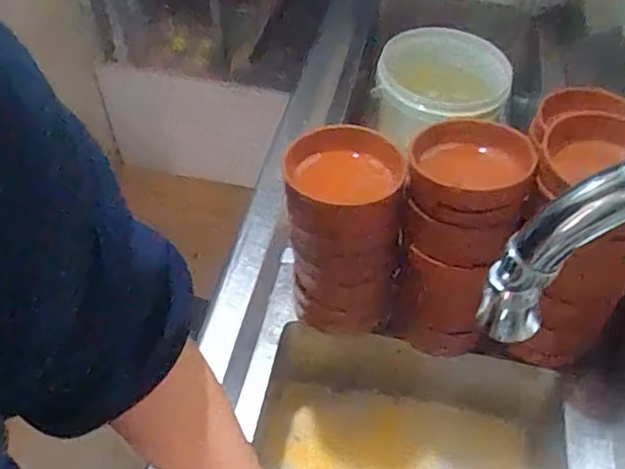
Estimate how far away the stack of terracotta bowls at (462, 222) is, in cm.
61.0
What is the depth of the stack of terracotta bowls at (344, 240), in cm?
63.1
